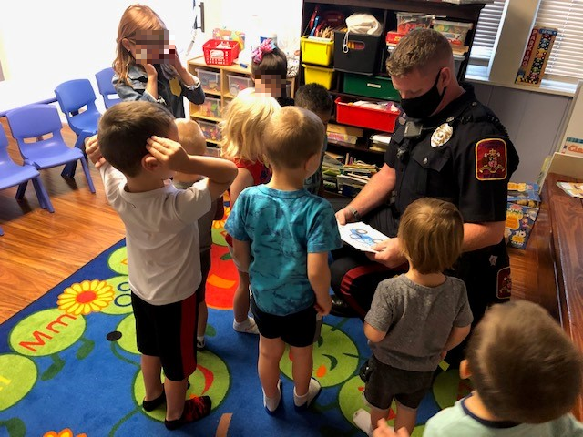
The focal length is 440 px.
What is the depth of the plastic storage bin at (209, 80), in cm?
359.2
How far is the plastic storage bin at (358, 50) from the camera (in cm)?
292.2
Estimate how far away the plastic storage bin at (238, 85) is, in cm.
351.2
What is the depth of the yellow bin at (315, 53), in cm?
301.4
